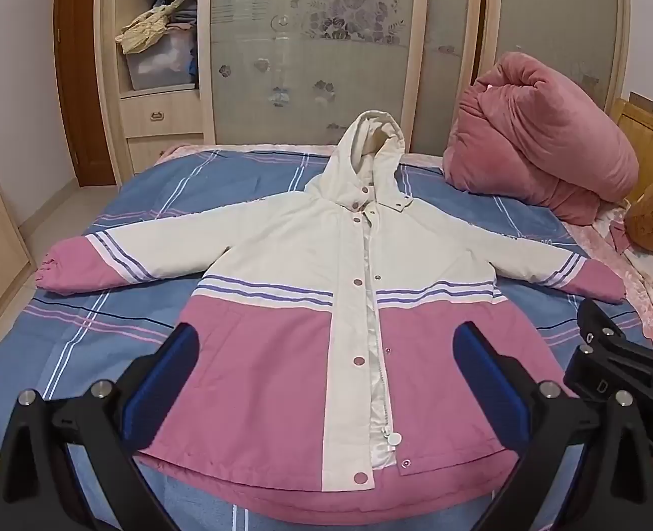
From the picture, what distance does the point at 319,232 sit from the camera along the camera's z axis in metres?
0.609

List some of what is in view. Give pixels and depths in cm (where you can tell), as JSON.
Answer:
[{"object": "frosted-glass sliding wardrobe doors", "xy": [314, 32]}, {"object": "jacket", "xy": [324, 299], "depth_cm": 48.3}]

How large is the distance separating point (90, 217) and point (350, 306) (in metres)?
1.827

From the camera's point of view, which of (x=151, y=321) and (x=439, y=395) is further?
(x=151, y=321)

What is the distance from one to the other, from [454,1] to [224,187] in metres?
1.063

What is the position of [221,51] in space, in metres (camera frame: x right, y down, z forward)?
(-0.384, -0.769, 0.878)

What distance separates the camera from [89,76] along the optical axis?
1.174 metres

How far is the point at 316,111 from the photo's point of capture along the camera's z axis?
105.4 centimetres

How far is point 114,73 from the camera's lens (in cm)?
90.0

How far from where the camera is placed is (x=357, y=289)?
0.514 metres

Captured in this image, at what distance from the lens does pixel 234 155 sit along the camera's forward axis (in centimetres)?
90.8

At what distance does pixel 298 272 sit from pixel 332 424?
26.7 cm

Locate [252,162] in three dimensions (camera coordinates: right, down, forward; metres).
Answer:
(-0.225, -0.308, 0.877)

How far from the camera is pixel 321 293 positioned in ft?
1.615

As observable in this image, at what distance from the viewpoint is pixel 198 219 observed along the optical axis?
0.586m

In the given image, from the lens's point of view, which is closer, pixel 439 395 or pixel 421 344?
pixel 439 395

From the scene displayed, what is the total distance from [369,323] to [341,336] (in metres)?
0.053

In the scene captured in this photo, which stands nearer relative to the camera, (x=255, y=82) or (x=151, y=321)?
(x=151, y=321)
